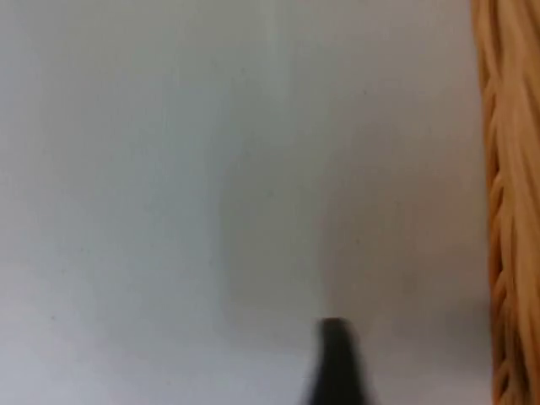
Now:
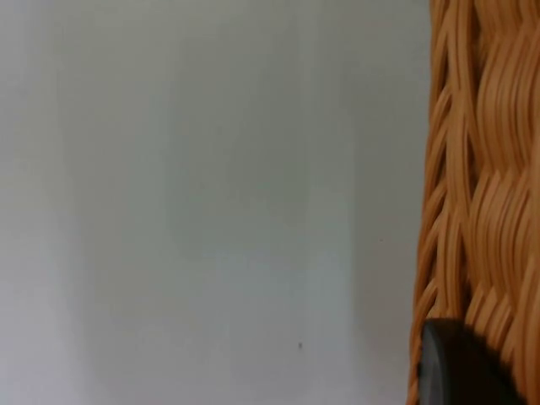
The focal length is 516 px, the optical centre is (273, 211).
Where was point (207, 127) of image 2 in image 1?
[248, 316]
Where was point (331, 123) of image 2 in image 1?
[469, 280]
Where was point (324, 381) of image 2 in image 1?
out of view
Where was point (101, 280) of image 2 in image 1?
out of view
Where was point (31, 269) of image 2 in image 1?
out of view
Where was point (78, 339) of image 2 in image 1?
out of view
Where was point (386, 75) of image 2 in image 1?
out of view
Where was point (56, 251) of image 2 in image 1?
out of view
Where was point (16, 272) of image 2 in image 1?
out of view
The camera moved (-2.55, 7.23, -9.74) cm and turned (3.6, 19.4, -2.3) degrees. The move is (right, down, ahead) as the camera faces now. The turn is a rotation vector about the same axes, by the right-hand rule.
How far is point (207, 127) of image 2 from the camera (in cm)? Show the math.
Match in image 1: (248, 316)
Lens distortion: small
Without the rotation = (248, 316) rotated by (-3.6, -19.4, 2.3) degrees = (55, 356)
Parallax in y = 356 - 127 = 229 px
Pixels from centre = 356 - 211 = 145 px
Depth = (focal length * move down - pixels from centre * move ahead) / parallax = (516 * 7.23 - 145 * (-9.74)) / 229 = (3730.68 - (-1412.3)) / 229 = 5142.98 / 229 = 22.5 cm
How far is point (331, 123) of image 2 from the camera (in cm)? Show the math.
Match in image 1: (469, 280)
Lens distortion: small
Without the rotation = (469, 280) rotated by (-3.6, -19.4, 2.3) degrees = (283, 312)
Parallax in y = 312 - 123 = 189 px
Pixels from centre = 312 - 211 = 101 px
Depth = (focal length * move down - pixels from centre * move ahead) / parallax = (516 * 7.23 - 101 * (-9.74)) / 189 = (3730.68 - (-983.74)) / 189 = 4714.42 / 189 = 24.9 cm
